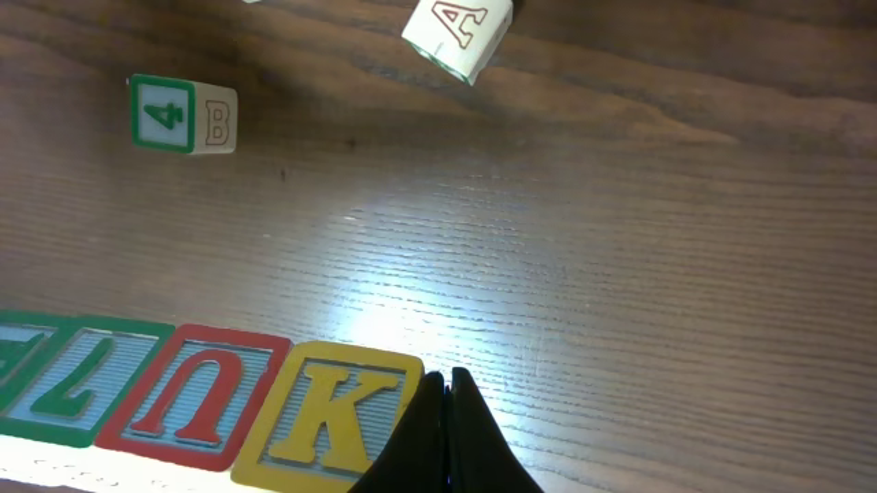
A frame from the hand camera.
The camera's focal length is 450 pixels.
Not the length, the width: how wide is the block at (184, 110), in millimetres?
28 mm

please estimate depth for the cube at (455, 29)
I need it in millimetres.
159 mm

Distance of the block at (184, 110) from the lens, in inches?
7.1 in

